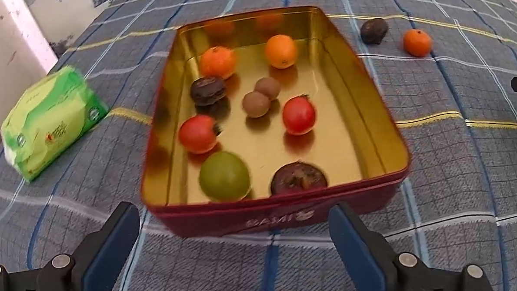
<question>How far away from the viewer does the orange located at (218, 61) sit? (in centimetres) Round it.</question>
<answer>27 centimetres</answer>
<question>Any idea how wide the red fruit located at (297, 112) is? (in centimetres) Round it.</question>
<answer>3 centimetres</answer>
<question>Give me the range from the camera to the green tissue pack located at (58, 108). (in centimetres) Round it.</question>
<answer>25 centimetres</answer>
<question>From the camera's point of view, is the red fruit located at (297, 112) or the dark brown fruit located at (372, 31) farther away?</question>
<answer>the dark brown fruit</answer>
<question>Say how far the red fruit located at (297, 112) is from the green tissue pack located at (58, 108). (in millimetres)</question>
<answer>249 millimetres</answer>
